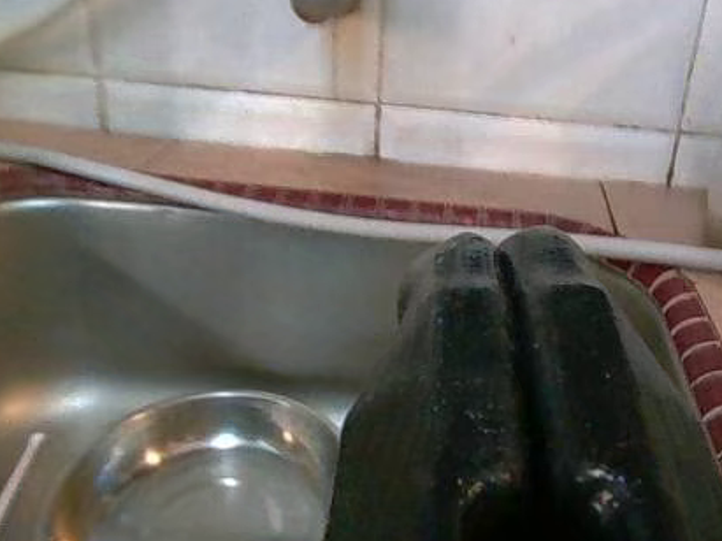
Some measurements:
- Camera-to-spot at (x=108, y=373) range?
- 17.9 inches.
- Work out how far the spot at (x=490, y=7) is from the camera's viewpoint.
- 16.2 inches.
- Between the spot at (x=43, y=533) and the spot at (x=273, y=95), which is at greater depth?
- The spot at (x=273, y=95).
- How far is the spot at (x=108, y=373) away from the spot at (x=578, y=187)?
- 12.4 inches.
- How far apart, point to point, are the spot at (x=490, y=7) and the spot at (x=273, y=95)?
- 6.0 inches.
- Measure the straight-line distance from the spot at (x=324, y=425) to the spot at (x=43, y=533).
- 6.0 inches.
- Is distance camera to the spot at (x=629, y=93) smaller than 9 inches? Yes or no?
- No.
